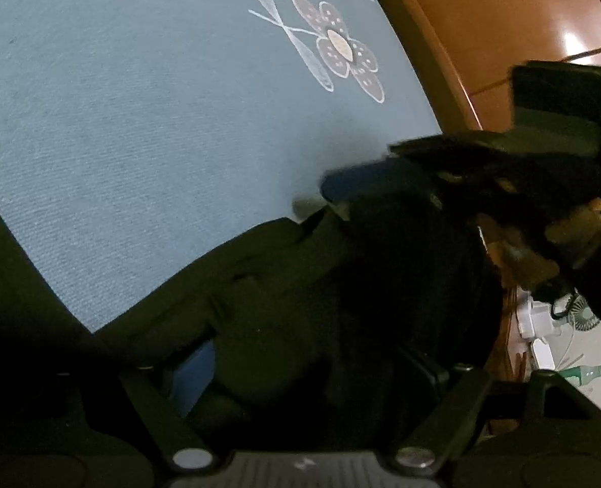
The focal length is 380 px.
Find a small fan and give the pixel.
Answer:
(581, 317)

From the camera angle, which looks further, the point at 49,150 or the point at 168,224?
the point at 168,224

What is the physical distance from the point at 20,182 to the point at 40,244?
27 millimetres

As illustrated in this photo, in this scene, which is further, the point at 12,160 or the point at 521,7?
the point at 521,7

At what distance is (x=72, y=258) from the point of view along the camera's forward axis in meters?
0.131

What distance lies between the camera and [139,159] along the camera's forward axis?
0.556ft

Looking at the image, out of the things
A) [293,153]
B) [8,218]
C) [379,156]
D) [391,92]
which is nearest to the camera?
[8,218]

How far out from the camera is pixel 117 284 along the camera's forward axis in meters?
0.144

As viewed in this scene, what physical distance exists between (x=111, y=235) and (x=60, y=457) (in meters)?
0.112

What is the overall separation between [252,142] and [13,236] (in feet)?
0.534

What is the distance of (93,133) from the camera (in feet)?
0.496

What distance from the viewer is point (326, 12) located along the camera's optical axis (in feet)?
1.384

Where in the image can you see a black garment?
(308,282)

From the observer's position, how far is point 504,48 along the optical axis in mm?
572

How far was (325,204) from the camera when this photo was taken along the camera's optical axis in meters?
0.286

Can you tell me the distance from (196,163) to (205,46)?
3.75 inches

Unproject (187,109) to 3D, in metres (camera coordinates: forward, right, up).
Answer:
(0.202, -0.065, 0.078)

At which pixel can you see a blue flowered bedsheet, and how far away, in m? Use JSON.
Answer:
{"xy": [130, 94], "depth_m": 0.172}

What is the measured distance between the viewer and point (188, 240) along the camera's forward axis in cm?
17.9

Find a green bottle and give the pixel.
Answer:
(597, 370)

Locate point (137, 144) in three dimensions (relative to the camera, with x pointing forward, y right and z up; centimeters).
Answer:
(17.0, -8.1, 4.9)
